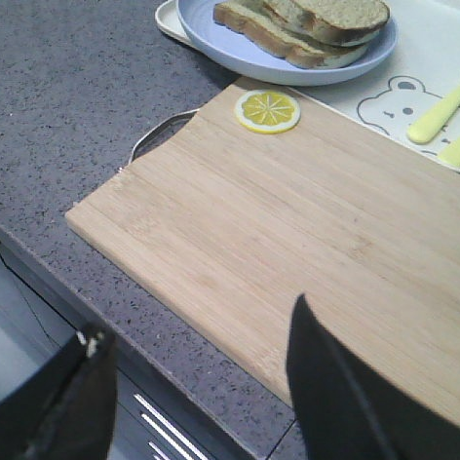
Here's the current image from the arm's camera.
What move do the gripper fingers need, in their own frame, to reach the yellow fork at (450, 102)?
Right: 9.4 inches, up: 0.7 inches, forward: 14.4 inches.
